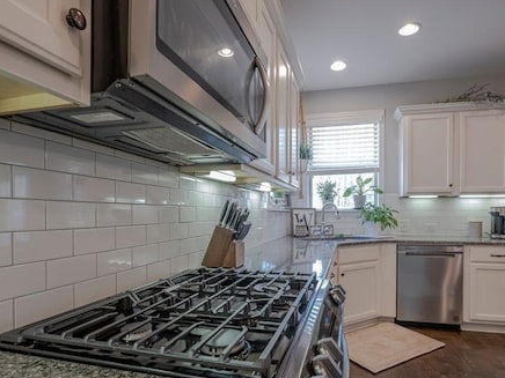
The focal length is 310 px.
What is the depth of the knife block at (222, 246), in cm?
152.3
